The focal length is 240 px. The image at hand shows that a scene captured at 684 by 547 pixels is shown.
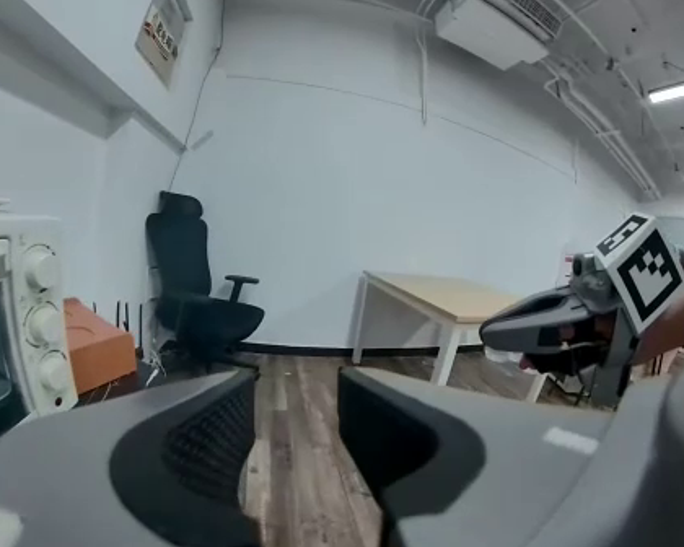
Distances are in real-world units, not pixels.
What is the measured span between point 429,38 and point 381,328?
8.945 feet

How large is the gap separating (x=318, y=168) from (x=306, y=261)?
0.688m

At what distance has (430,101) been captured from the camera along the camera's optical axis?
6.056 ft

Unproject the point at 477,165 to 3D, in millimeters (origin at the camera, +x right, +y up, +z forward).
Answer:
(1301, 974, 2085)

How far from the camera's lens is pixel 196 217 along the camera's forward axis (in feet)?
4.569

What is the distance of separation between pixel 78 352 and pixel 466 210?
2.507 m

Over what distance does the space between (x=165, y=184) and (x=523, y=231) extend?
10.682 ft

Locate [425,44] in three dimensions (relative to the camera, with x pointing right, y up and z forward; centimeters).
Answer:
(88.0, 207.8, 172.8)

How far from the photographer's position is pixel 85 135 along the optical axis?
0.534 m

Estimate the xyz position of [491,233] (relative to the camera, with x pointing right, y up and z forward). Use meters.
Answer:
(1.449, 0.358, 2.246)

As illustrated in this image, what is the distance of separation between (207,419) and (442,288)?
1611mm

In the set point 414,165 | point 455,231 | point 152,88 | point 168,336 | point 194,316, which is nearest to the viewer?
point 152,88

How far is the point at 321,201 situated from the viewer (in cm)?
172.5

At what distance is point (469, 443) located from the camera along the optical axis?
0.057 meters

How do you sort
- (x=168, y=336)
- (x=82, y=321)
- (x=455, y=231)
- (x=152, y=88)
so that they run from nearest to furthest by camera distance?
(x=82, y=321) < (x=152, y=88) < (x=168, y=336) < (x=455, y=231)

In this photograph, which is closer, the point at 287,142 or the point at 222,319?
the point at 222,319

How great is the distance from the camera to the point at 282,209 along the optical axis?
5.427 ft

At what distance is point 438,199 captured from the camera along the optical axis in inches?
79.06

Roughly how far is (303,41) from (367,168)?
46.24 inches

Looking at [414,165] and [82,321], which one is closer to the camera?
[82,321]

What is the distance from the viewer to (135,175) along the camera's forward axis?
871 mm

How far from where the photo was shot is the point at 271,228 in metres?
1.657

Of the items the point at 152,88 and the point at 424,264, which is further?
the point at 424,264
